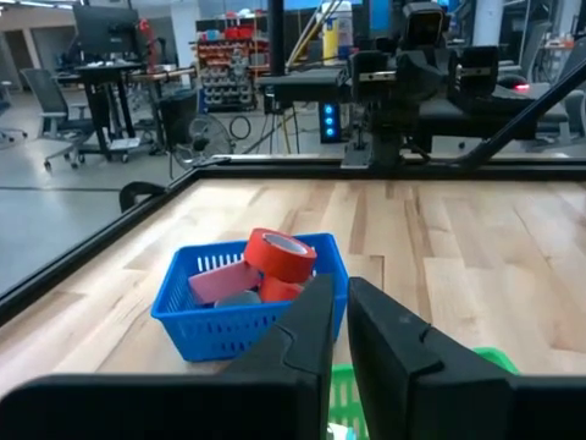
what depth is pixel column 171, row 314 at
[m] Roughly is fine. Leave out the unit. 0.30
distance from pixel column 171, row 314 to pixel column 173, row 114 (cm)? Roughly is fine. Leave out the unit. 412
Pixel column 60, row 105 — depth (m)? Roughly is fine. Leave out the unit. 4.19
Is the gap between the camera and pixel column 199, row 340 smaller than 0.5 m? Yes.
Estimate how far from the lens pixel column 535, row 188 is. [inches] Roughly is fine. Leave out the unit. 24
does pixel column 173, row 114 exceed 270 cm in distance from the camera Yes.
